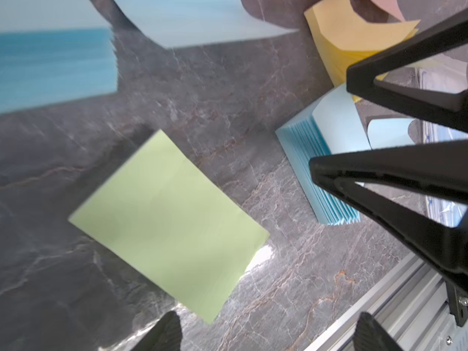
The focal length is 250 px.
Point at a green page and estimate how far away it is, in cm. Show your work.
Pixel: (158, 214)
Endpoints: (113, 174), (244, 271)
Apparent span = √((244 − 113)² + (271 − 174)²) = 163 px
Real span ≈ 8.3 cm
Depth = focal length × real span ÷ apparent span = 250 × 8.3 ÷ 163 = 12.7 cm
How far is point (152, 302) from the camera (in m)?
0.126
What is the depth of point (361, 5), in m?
0.233
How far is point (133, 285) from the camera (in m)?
0.121
